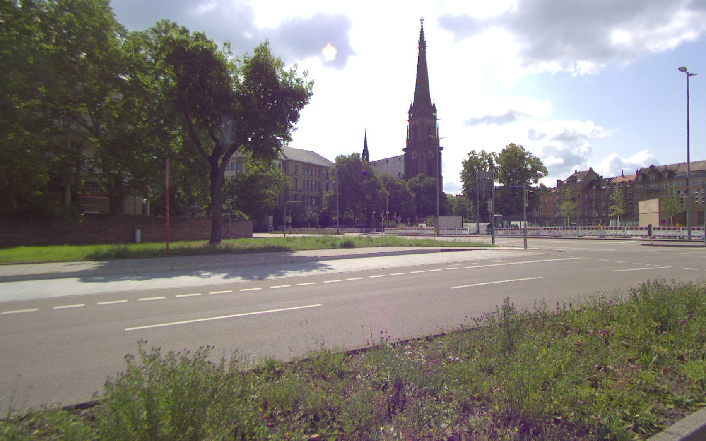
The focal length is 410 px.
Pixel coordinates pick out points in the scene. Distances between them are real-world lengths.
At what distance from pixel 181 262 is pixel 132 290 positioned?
4.06 m

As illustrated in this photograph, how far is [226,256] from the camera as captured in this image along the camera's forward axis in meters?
14.9

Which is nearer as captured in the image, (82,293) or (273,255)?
(82,293)

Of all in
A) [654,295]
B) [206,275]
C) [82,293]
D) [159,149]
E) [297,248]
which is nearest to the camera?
[654,295]

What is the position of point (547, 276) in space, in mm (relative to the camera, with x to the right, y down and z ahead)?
(4686, 1295, 9606)

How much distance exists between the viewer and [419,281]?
926 centimetres

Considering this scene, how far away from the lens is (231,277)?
11338mm

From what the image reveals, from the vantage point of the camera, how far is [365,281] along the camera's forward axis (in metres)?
9.63

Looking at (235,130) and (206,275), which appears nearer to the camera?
(206,275)

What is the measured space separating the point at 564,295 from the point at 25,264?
48.7 feet

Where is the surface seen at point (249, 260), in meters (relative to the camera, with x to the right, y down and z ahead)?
(-3.63, 1.34, 14.53)

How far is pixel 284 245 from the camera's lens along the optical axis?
18.3 meters

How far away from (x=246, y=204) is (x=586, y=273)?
5368 cm

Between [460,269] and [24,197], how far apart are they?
3046 cm

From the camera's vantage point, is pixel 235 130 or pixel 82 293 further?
pixel 235 130

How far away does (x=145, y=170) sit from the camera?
1199 inches

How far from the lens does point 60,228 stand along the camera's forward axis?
3073 centimetres

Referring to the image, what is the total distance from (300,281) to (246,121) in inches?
459

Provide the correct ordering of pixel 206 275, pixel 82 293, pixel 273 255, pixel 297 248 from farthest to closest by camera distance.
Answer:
pixel 297 248 → pixel 273 255 → pixel 206 275 → pixel 82 293

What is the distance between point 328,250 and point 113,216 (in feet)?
83.2

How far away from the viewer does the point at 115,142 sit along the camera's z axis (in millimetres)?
29630

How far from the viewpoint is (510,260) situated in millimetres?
13317

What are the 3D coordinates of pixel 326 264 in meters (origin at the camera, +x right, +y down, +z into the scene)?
(-0.90, 1.43, 13.90)
